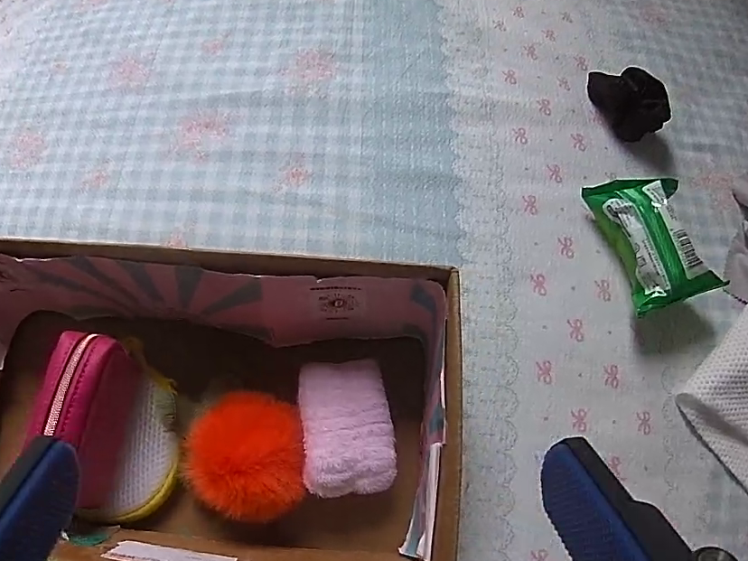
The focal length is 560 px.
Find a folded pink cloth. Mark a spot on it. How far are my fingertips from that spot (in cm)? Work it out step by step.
Where the fingertips would meet: at (309, 440), depth ≈ 12.9 cm
Folded pink cloth: at (349, 428), depth ≈ 29.2 cm
Forward = object depth - fingertip depth = 29.2 - 12.9 = 16.3 cm
Right of the fingertips ≈ 2.3 cm
Down from the fingertips ≈ 3.9 cm
Straight-line distance = √(forward² + right² + down²) = √(16.3² + 2.3² + 3.9²) = 16.9 cm
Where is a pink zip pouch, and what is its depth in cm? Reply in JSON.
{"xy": [79, 406], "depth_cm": 27.0}
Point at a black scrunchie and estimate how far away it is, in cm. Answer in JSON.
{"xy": [629, 103], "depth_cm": 36.1}
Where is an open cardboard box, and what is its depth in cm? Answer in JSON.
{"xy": [444, 392], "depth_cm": 24.4}
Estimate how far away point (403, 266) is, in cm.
26.2
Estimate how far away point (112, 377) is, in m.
0.292
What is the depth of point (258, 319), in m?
0.320
